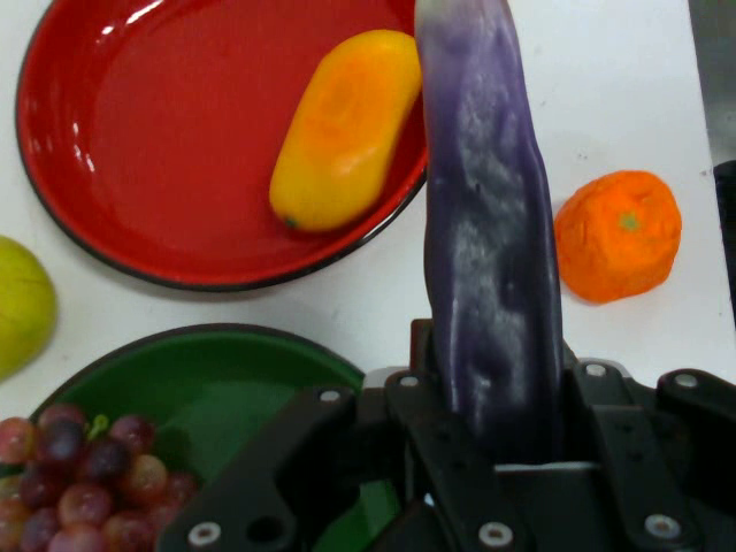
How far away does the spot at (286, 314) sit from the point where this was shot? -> From the viewpoint of this photo, the spot at (286, 314) is 38.4 centimeters away.
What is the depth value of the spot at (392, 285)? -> The spot at (392, 285) lies at roughly 38.7 centimeters from the camera.
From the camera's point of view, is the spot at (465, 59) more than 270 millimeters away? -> no
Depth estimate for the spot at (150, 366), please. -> From the viewpoint of this photo, the spot at (150, 366) is 34.0 centimeters away.
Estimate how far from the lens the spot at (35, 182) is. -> Measured from the camera, the spot at (35, 182) is 37.2 centimeters away.
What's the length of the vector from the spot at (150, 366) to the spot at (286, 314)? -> Going straight from the spot at (150, 366) to the spot at (286, 314) covers 7.9 centimeters.
